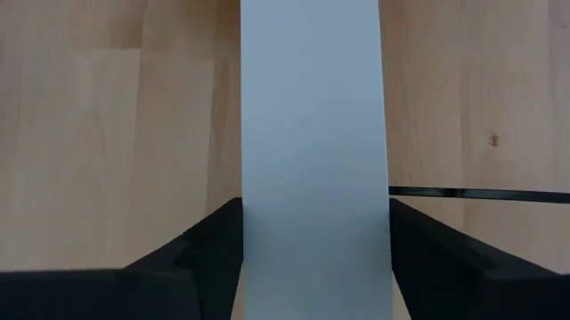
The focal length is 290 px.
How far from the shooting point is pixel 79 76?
17.1 cm

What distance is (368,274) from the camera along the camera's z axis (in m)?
0.093

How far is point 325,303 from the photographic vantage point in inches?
3.66

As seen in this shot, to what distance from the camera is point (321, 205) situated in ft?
0.314

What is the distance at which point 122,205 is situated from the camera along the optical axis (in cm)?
16.2

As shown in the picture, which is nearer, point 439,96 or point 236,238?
point 236,238

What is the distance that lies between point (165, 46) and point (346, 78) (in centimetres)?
12.0

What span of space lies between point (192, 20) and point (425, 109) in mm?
140

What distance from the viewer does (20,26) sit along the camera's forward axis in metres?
0.177

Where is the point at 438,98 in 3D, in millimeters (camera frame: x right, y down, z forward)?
(80, -33, 152)

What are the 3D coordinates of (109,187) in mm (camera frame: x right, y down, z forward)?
(-102, 15, 164)

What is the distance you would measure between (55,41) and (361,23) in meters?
0.183

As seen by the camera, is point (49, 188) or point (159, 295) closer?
point (159, 295)

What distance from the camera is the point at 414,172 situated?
0.150 metres

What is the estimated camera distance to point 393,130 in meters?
0.153

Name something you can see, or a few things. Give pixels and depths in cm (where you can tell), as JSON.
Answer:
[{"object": "thin black wire", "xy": [482, 193]}, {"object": "lid", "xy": [311, 133], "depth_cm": 9.9}]

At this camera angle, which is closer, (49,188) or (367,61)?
(367,61)

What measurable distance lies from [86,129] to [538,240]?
250mm
